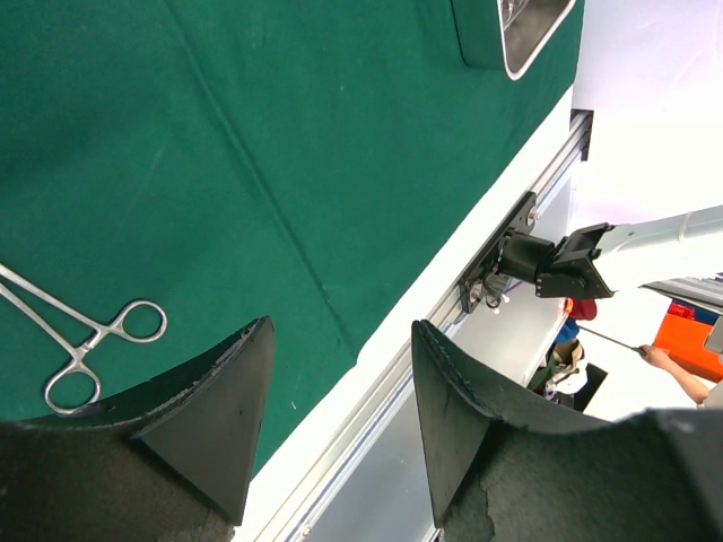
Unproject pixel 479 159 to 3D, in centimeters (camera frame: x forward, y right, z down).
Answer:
(47.8, 13.0, -12.5)

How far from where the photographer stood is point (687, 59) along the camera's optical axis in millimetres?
585

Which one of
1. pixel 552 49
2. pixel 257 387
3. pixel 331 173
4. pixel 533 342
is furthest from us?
pixel 533 342

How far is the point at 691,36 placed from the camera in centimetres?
56.6

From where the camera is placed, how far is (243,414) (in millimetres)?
111

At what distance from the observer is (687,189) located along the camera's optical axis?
70.1 cm

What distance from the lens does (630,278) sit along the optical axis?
48.9cm

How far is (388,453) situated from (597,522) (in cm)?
55.0

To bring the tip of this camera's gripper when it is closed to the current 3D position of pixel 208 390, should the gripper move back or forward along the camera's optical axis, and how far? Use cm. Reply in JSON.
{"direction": "back", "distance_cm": 6.4}

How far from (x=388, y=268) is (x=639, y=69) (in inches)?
20.41

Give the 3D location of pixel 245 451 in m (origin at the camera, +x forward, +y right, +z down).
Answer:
(0.114, -0.029, 0.045)

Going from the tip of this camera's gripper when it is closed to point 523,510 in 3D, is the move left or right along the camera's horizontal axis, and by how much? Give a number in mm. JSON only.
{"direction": "right", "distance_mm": 26}

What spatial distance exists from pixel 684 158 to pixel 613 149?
0.099 metres

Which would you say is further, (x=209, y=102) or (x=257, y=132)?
(x=257, y=132)

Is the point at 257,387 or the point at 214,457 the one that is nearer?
the point at 214,457

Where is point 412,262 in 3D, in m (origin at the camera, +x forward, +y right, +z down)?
(0.442, 0.053, -0.014)

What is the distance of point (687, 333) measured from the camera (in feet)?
7.714

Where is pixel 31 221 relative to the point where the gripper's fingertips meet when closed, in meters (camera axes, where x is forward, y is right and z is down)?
(0.038, -0.136, -0.040)

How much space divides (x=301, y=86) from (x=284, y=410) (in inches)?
9.69

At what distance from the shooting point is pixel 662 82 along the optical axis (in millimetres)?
622

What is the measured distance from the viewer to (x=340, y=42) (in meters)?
0.281

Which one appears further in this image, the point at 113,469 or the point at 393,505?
the point at 393,505

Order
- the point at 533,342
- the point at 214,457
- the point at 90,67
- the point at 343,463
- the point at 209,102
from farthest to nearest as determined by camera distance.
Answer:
the point at 533,342
the point at 343,463
the point at 209,102
the point at 90,67
the point at 214,457

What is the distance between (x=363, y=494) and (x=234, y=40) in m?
0.503

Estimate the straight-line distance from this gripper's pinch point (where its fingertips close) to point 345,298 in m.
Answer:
0.228

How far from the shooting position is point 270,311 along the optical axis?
1.030ft
